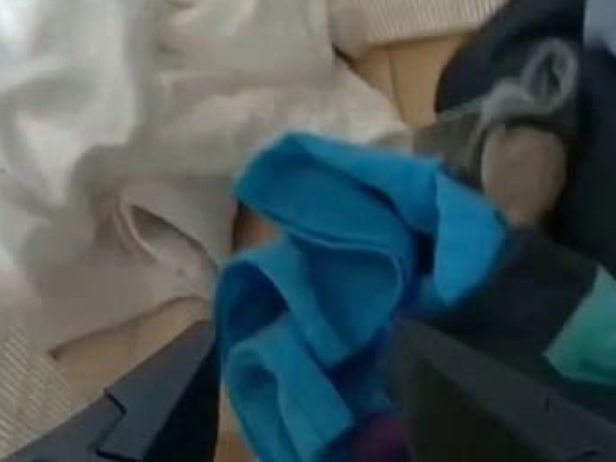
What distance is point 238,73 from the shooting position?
333 mm

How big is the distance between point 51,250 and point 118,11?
12.9 centimetres

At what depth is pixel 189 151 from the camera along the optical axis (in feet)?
1.030

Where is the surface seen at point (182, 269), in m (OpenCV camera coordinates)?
(-0.069, 0.021, 0.314)

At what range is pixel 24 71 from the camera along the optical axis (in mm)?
281

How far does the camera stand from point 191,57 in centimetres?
32.4

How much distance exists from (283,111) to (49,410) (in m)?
0.198

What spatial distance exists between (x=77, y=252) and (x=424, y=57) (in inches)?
9.68

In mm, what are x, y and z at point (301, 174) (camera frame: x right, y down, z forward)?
(-3, -24, 256)

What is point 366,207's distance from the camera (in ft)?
0.823

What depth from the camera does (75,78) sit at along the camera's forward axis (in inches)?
11.39

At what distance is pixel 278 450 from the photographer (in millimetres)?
233

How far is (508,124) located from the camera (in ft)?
0.746

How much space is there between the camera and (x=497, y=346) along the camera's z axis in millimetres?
183

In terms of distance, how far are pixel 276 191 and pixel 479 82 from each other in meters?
0.114

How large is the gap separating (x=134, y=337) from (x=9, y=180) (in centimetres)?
11.7

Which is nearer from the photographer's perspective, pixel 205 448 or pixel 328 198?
pixel 205 448

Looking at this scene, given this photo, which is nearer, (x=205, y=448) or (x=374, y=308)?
(x=205, y=448)

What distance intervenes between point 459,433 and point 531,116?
17.4 cm

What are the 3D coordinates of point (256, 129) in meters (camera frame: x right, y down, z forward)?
(-0.029, -0.056, 0.325)

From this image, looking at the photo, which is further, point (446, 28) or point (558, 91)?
point (446, 28)

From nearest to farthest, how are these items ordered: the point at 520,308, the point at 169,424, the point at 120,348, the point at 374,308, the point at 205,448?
the point at 169,424 < the point at 205,448 < the point at 520,308 < the point at 374,308 < the point at 120,348

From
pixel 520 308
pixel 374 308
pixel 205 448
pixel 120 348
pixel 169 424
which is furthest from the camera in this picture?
pixel 120 348
